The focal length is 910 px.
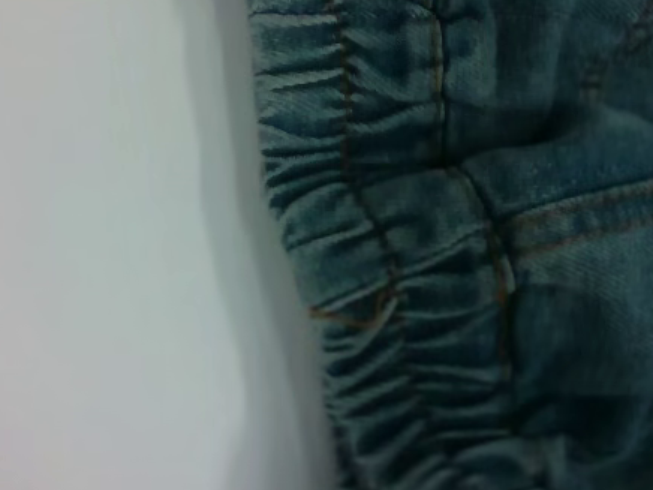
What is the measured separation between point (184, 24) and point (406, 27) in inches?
1.83

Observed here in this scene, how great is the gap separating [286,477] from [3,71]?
0.10m

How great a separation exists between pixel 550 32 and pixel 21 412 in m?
0.13

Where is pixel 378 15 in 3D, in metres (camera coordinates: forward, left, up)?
(0.193, -0.011, 0.048)

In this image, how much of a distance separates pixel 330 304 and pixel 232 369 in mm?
24

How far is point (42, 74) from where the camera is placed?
0.560 feet

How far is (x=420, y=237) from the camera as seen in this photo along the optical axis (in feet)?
0.64

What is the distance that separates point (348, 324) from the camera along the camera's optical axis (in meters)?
0.19

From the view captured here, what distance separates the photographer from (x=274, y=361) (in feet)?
0.62

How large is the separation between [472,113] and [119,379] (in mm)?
93

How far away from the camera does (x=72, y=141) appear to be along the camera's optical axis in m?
0.17

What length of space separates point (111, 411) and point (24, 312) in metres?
0.03

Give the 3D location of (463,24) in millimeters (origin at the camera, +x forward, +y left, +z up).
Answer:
(194, -29, 46)

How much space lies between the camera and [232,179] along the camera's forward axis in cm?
18.9

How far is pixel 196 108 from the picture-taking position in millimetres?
186

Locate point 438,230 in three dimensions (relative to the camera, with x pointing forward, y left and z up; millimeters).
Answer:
(196, -24, 3)

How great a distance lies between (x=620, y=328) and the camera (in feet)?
0.66

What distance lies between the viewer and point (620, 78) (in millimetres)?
223

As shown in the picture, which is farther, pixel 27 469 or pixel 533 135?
pixel 533 135
